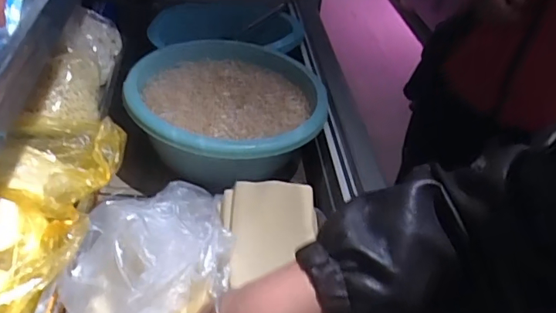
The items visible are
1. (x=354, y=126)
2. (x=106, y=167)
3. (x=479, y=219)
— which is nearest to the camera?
(x=479, y=219)

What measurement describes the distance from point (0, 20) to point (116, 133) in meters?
0.387

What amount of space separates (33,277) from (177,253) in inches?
6.85

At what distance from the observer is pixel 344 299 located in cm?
39.6

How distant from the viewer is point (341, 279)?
15.68 inches

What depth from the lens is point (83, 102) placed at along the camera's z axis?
2.835 ft

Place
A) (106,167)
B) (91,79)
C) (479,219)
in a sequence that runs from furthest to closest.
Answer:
(91,79), (106,167), (479,219)

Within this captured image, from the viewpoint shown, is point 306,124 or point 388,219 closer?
point 388,219

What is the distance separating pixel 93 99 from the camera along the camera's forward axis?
0.892 meters

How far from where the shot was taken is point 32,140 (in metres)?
0.747

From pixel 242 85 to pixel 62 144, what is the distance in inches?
15.52

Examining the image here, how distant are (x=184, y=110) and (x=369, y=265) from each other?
617 millimetres

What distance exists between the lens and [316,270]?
40.3 centimetres

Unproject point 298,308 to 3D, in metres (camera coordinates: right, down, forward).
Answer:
(0.015, 0.117, 0.393)

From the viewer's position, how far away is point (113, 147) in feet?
2.435

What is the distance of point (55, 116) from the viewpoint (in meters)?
0.817

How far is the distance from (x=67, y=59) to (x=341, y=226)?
64.2cm

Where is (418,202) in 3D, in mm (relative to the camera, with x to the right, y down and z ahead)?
(109, 36, 408)

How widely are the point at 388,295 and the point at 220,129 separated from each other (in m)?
0.567

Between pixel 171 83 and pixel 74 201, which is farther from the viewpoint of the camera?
pixel 171 83

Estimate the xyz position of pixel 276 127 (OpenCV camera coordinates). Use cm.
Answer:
(-0.4, -5.3, 93.3)

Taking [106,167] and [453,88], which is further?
[453,88]

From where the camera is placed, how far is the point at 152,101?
94.0 cm
